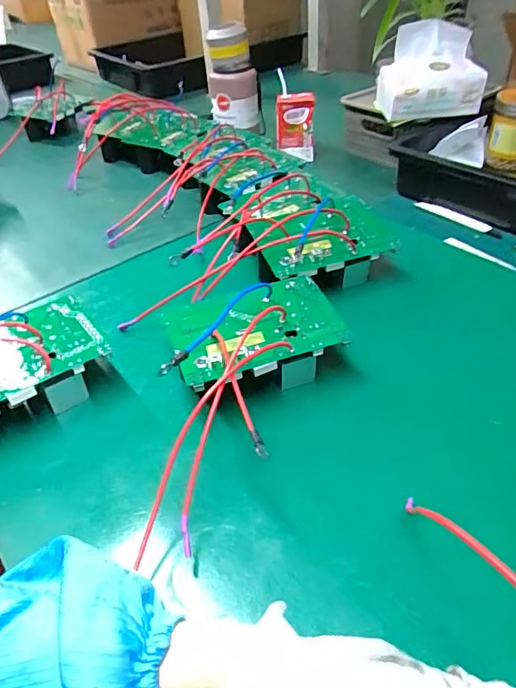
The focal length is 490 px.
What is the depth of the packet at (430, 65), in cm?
73.9
